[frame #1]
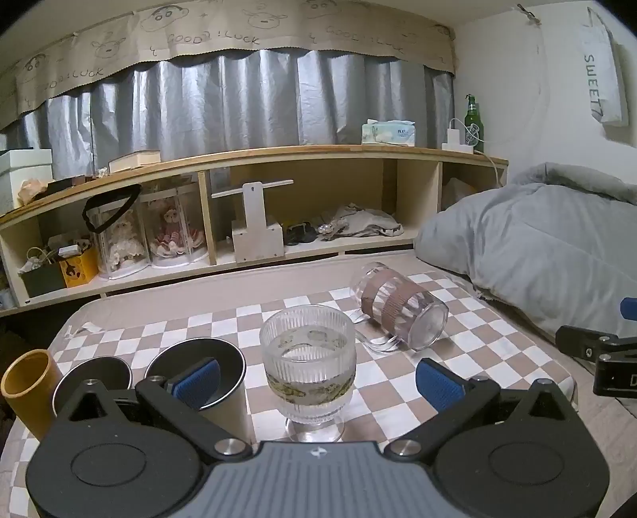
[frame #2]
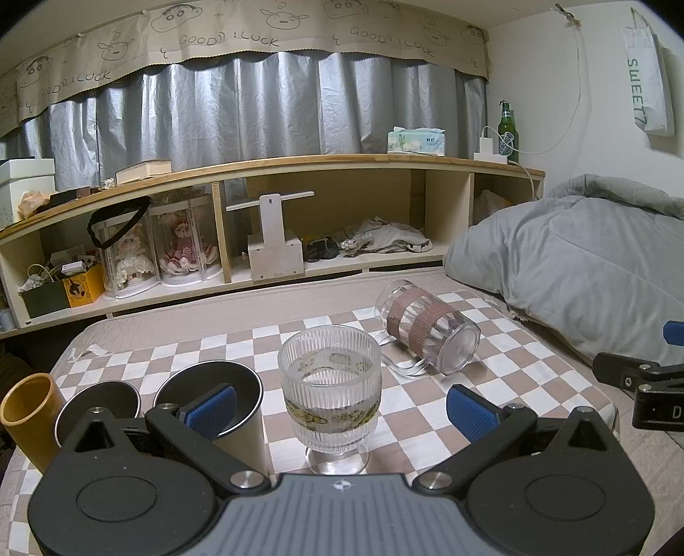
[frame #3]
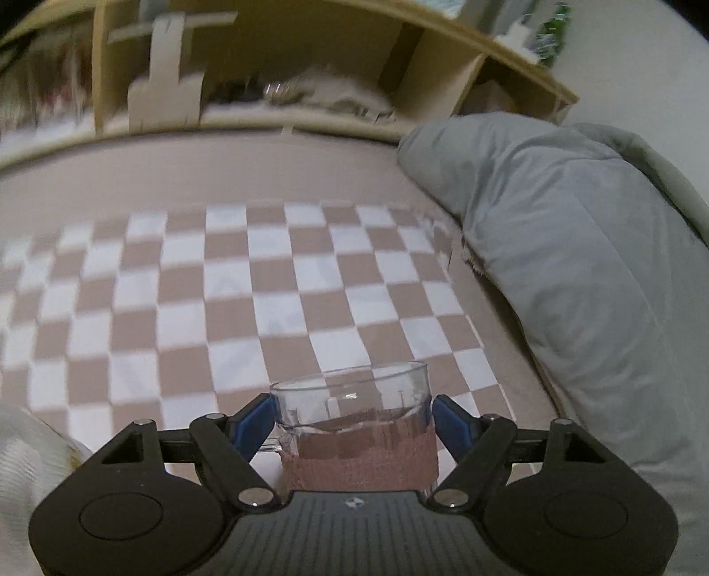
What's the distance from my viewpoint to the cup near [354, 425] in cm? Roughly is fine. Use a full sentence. The cup near [354, 425] sits 12 cm from the camera.
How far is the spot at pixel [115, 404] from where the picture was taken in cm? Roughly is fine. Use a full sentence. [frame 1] The distance between the lens and the spot at pixel [115, 404] is 7 cm.
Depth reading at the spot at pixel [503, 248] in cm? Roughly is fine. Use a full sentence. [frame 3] From the look of it, the spot at pixel [503, 248] is 41 cm from the camera.
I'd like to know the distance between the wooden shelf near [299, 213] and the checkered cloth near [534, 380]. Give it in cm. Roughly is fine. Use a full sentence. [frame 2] The 3D distance between the wooden shelf near [299, 213] and the checkered cloth near [534, 380] comes to 81 cm.
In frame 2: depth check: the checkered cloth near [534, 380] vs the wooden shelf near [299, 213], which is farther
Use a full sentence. Of the checkered cloth near [534, 380] and the wooden shelf near [299, 213], the camera is farther from the wooden shelf.
